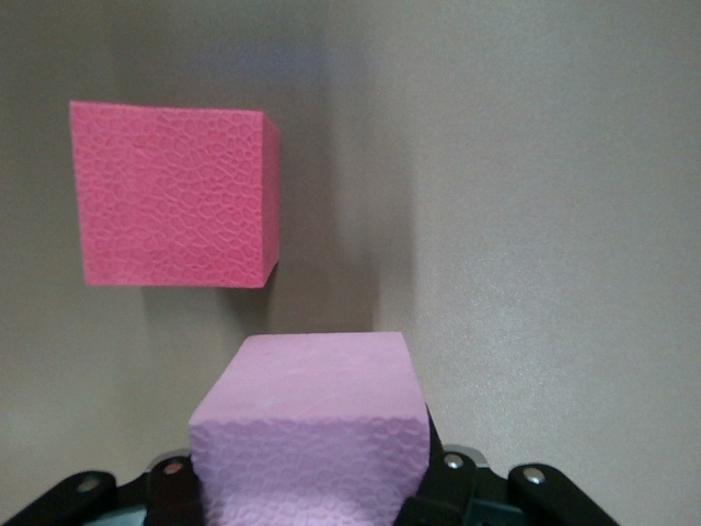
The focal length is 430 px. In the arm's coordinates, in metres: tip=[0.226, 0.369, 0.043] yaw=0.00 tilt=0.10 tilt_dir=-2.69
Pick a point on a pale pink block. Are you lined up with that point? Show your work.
Pale pink block: pixel (311, 422)
Spot straight below the gripper: (325, 419)
Error right in the image ≈ 0.005 m, ignoring height (the point only appears left of the landing spot because of the viewpoint)
Error up in the image ≈ 0.029 m
Image right, in the arm's axes = (cos(yaw), sin(yaw)) = (cos(0.00), sin(0.00)) = (1.000, 0.000)
Image up, in the arm's axes = (-sin(yaw), cos(yaw)) = (0.000, 1.000)
Move = error right * image right + error up * image up = 0.005 * (1.000, 0.000) + 0.029 * (0.000, 1.000) = (0.005, 0.029) m
New position = tip + move = (0.226, 0.369) + (0.005, 0.029) = (0.231, 0.398) m
Distance to move = sqrt(0.005^2 + 0.029^2) = 0.029 m
Lined up (within 0.02 m)? 0.029 >= 0.02, so no
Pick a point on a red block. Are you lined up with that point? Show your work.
Red block: pixel (169, 192)
Spot straight below the gripper: (325, 419)
Error right in the image ≈ -0.047 m
Error up in the image ≈ 0.087 m
Image right, in the arm's axes = (cos(yaw), sin(yaw)) = (cos(0.00), sin(0.00)) = (1.000, 0.000)
Image up, in the arm's axes = (-sin(yaw), cos(yaw)) = (0.000, 1.000)
Move = error right * image right + error up * image up = -0.047 * (1.000, 0.000) + 0.087 * (0.000, 1.000) = (-0.047, 0.087) m
New position = tip + move = (0.226, 0.369) + (-0.047, 0.087) = (0.179, 0.456) m
Distance to move = sqrt((-0.047)^2 + 0.087^2) = 0.099 m
Lined up (within 0.02 m)? 0.099 >= 0.02, so no
